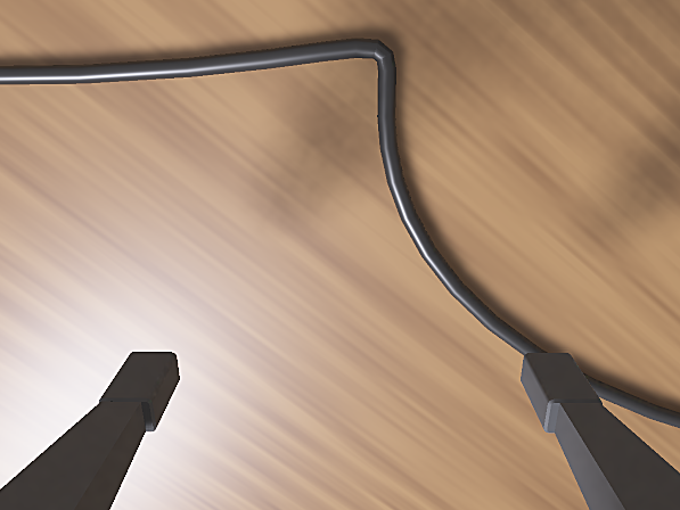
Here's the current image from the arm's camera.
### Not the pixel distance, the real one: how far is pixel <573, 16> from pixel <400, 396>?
Roughly 0.115 m.

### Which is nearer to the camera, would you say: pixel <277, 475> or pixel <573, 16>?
Pixel <573, 16> is nearer.

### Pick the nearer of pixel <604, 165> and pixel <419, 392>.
Going with pixel <604, 165>.

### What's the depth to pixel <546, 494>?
I'd say 0.184 m.

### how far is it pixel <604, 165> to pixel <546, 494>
Around 0.108 m, point to point.

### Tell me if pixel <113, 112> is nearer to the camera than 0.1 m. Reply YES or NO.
NO

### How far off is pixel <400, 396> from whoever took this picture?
The camera is 0.175 m from pixel <400, 396>.

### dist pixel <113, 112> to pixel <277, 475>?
Somewhere around 0.124 m.

